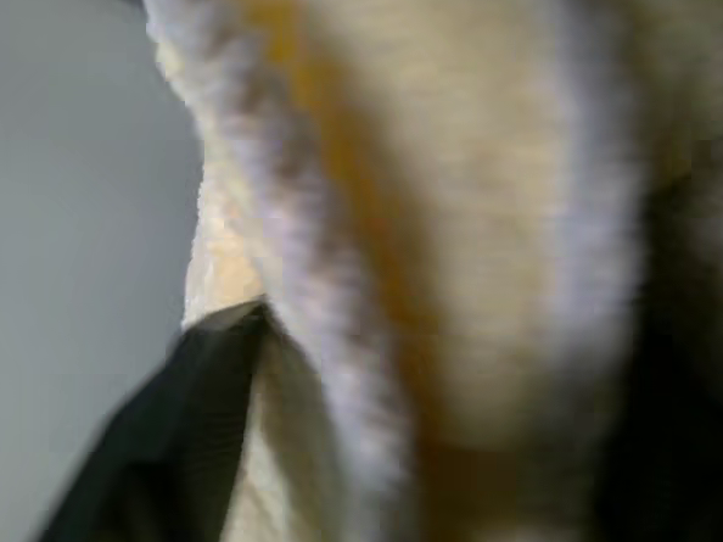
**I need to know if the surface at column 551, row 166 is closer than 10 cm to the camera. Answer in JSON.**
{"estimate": true}

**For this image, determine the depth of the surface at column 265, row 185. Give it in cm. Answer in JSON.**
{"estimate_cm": 6.4}

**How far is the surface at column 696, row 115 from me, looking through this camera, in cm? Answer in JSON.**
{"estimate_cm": 6.3}

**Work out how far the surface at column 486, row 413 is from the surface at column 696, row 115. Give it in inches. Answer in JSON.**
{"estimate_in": 1.9}

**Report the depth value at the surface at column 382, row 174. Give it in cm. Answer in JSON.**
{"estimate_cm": 6.4}

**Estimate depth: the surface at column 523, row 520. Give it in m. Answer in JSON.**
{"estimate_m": 0.064}

